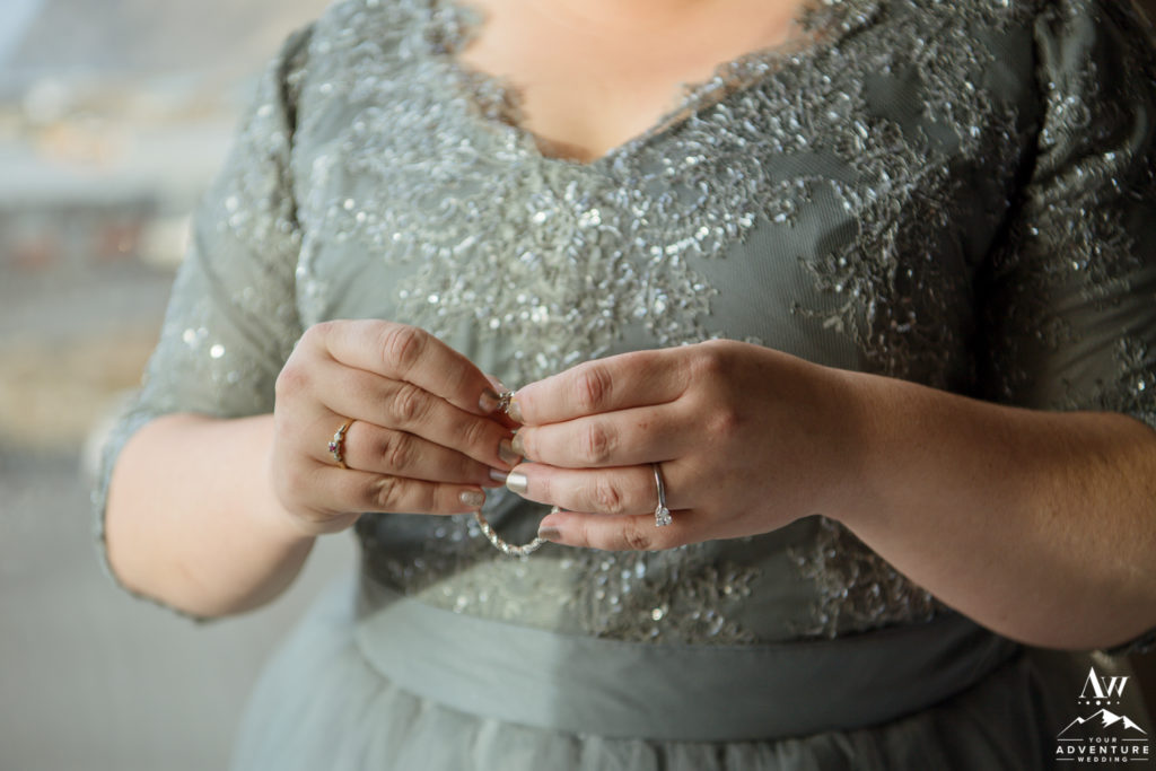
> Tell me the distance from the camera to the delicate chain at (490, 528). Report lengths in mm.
652 mm
